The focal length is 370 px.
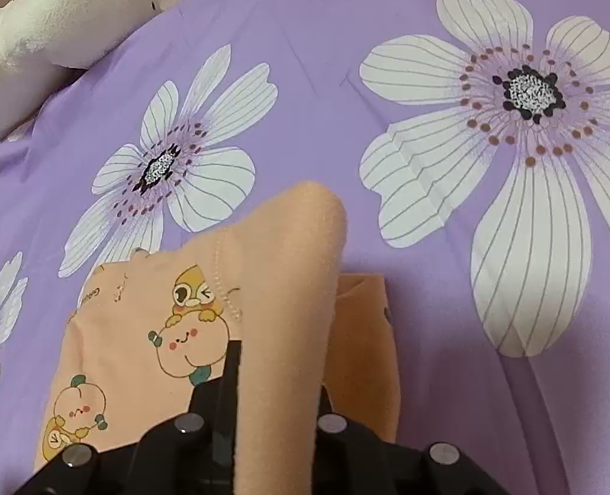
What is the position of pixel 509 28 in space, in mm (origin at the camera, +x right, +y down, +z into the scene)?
(156, -161, 201)

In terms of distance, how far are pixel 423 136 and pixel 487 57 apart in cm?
8.8

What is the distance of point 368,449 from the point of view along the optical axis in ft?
0.237

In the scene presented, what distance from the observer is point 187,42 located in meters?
0.352

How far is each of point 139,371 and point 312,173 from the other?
0.465 feet

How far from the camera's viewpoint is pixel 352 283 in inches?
5.97

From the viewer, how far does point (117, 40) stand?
1.227 ft

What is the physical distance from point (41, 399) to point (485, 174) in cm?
33.5

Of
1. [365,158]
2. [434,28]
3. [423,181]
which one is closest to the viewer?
[423,181]

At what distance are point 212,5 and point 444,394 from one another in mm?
440

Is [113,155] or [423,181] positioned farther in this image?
[113,155]

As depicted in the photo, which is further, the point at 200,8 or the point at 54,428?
the point at 200,8

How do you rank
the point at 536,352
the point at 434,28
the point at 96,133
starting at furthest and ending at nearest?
1. the point at 96,133
2. the point at 434,28
3. the point at 536,352

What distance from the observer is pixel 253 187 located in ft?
0.747

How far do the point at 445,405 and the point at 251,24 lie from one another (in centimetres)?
36.0

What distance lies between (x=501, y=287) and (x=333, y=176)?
0.108m

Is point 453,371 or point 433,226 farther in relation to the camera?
point 433,226

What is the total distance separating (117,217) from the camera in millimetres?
287

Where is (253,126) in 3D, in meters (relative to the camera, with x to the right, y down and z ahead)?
(-0.037, -0.092, 0.262)

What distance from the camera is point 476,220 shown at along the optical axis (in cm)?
14.9

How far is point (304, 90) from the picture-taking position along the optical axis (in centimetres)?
25.3

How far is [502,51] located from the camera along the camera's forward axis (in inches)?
7.59

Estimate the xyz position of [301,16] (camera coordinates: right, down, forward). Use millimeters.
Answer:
(3, -215, 289)
